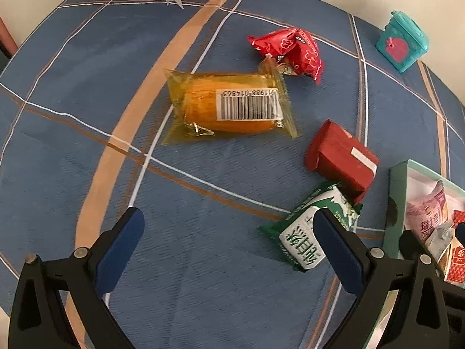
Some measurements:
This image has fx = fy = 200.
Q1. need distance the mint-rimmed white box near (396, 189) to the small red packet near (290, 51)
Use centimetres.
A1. That's roughly 18.0 cm.

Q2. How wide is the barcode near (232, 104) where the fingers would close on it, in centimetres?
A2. Maybe 2.3 cm.

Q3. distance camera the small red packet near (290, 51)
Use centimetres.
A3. Maybe 17.3 cm.

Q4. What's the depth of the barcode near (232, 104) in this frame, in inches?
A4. I'd say 5.6 in.

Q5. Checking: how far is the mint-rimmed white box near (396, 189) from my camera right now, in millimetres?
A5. 157 mm.

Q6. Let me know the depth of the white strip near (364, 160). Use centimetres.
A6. The camera is 15.4 cm from the white strip near (364, 160).

